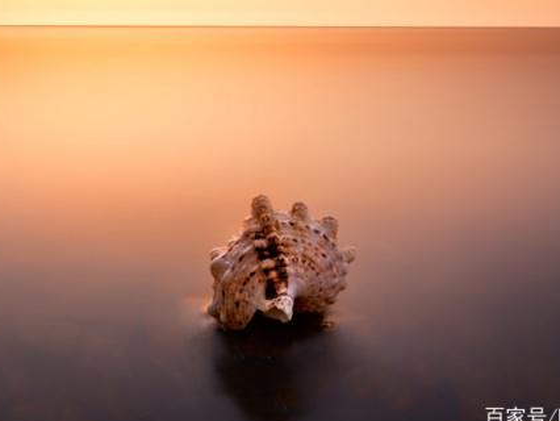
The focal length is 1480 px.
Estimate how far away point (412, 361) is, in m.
1.035
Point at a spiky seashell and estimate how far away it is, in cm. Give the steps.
Pixel: (278, 266)
Edges: (208, 308), (335, 238)
Size in the image = sqrt((335 - 208)^2 + (308 - 238)^2) = 145 px
True size: about 10.5 cm
Distance = focal length * true size / size in the image = 1480 * 10.5 / 145 = 107.2 cm
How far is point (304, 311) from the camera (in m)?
1.103
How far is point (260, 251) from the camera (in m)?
1.071
